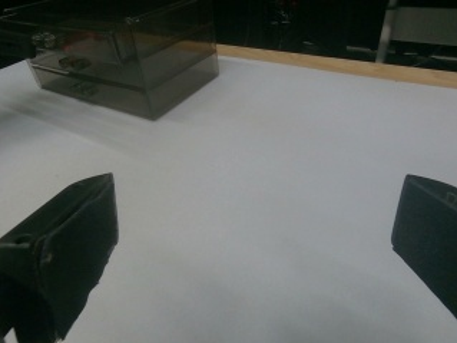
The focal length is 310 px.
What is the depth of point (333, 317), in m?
0.167
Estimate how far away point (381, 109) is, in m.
0.319
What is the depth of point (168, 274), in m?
0.197
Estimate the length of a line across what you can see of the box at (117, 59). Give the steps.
True size: about 25.5 cm
Edges: (29, 61), (217, 58)
Size in pixels = sqrt((217 - 29)^2 + (61 - 58)^2) = 188 px
